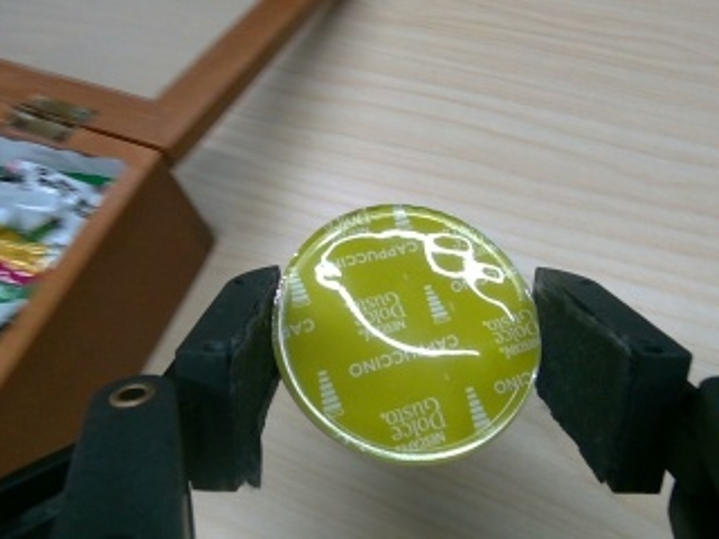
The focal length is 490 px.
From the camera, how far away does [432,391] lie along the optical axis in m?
0.079

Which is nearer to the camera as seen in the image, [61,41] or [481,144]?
[481,144]

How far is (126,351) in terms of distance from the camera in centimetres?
15.1

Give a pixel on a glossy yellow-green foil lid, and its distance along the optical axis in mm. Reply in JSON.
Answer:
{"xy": [405, 333], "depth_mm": 82}

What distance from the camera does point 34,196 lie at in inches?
5.56

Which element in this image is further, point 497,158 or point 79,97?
point 497,158

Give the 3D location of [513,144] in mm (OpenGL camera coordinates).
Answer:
(62, 50, -194)

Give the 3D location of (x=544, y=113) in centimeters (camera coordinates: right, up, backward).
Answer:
(7.7, 6.4, -20.0)

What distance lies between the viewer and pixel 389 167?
0.194m

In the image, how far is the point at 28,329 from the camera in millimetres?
114

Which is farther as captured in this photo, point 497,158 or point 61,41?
point 61,41

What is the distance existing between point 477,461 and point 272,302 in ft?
0.301

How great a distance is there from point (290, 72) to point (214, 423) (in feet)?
0.620

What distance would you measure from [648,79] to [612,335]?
18.3 cm

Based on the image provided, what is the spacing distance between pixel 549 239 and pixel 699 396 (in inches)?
4.59

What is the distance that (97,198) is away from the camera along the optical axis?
0.457 ft

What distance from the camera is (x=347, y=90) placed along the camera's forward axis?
214 mm

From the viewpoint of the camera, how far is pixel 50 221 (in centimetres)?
13.9
